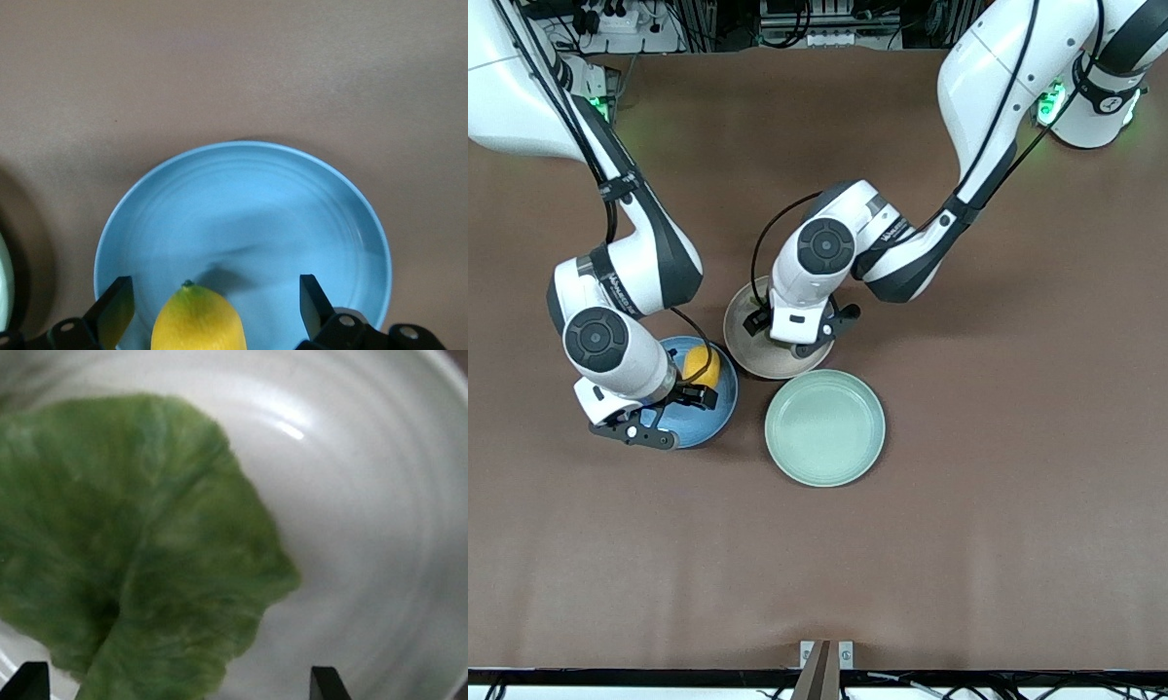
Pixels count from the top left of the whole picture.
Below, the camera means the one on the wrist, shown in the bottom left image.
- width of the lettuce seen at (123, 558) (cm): 9.0
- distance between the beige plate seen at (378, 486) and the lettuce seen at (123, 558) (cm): 8.6
